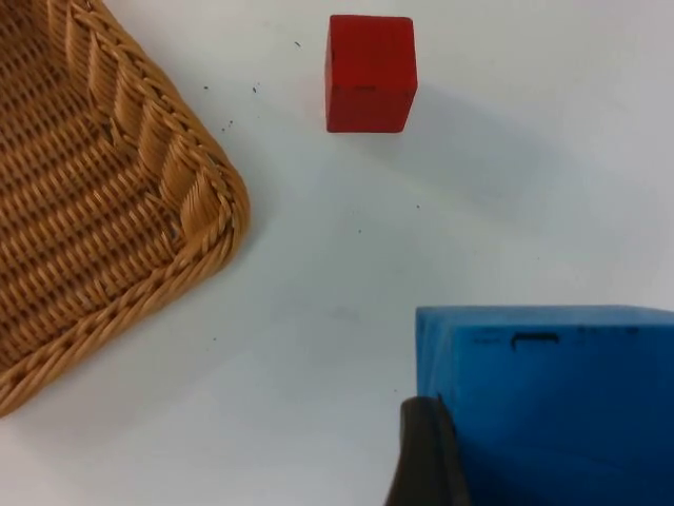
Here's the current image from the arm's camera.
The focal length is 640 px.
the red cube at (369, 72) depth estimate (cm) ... 36.2
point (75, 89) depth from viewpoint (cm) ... 38.9
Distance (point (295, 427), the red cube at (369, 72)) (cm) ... 20.0
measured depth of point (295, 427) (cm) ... 34.0
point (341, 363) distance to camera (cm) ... 35.4
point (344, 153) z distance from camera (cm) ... 39.9
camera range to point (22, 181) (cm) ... 36.5
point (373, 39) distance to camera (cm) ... 37.0
